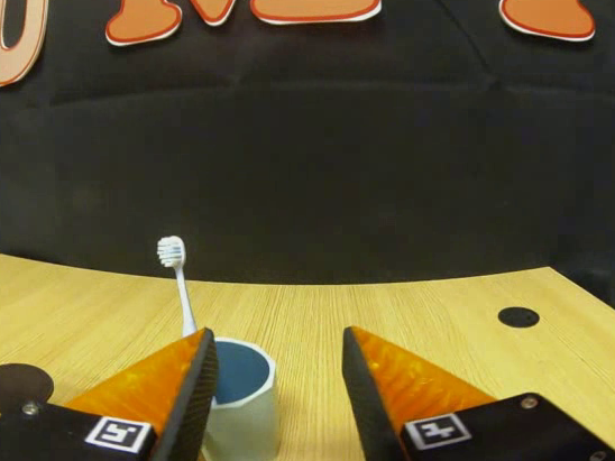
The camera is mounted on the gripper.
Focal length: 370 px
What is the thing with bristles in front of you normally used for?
Cleaning teeth
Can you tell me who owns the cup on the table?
No, I can't tell who owns the cup just by looking at it.
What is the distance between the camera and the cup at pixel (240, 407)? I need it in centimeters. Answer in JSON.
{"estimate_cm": 16.6}
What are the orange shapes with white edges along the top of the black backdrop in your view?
They look like large cut-out letters, only partly in view.
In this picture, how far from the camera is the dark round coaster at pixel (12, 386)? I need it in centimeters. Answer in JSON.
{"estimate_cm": 22.5}
